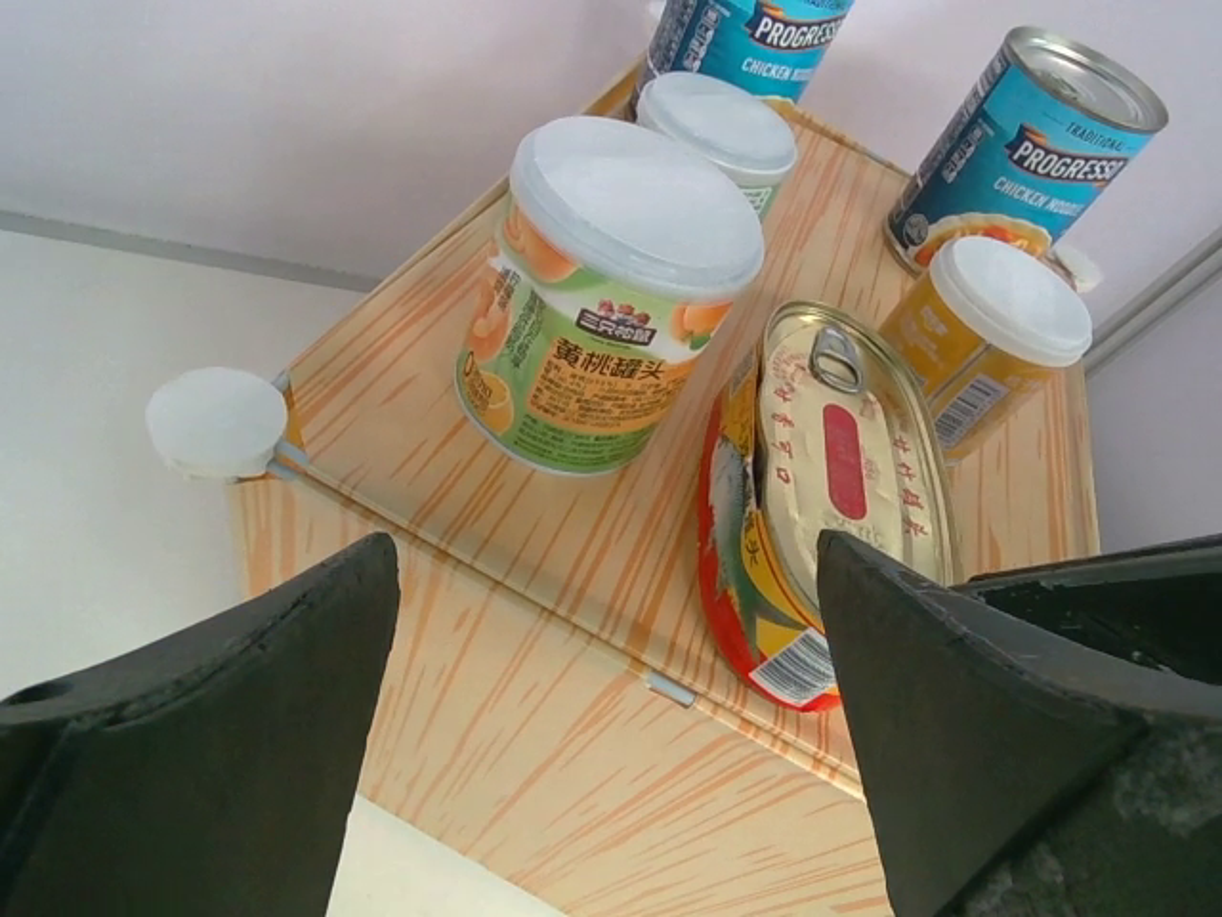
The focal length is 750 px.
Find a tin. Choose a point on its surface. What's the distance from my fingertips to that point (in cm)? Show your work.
Where the fingertips would meet: at (605, 552), depth: about 14.9 cm
Tin: at (1054, 119), depth: about 33.8 cm
Forward = object depth - fingertip depth = 33.8 - 14.9 = 18.9 cm
Right of the fingertips: about 20.4 cm
Down from the fingertips: about -17.5 cm
Total distance = sqrt(forward^2 + right^2 + down^2) = sqrt(18.9^2 + 20.4^2 + (-17.5)^2) = 32.9 cm
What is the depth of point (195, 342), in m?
0.586
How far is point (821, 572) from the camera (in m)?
0.146
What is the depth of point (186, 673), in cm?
8.1
